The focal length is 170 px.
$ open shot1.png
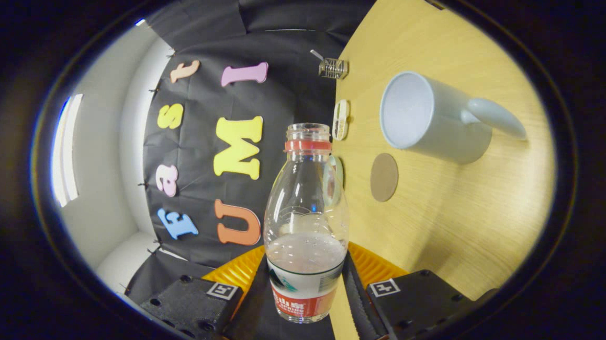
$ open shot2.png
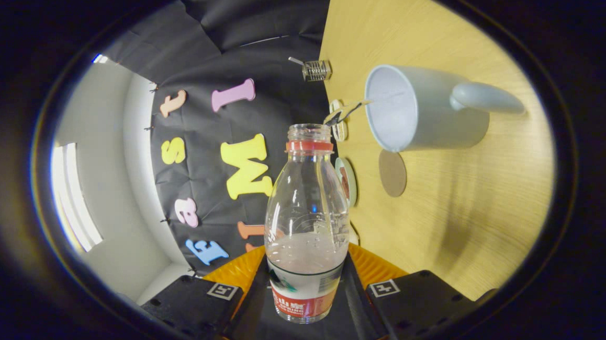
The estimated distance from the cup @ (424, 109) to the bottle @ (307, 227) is eleven centimetres.
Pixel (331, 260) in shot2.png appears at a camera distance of nine centimetres.
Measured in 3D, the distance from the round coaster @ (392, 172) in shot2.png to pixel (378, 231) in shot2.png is twenty centimetres.
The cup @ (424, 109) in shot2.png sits eight centimetres from the camera.
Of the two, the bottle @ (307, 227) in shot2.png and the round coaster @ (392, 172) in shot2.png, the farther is the round coaster.
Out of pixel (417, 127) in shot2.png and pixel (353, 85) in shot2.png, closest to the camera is pixel (417, 127) in shot2.png.
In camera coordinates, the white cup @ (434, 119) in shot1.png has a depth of eight centimetres.
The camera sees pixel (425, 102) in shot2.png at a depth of seven centimetres.
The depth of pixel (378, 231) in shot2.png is thirty-eight centimetres.
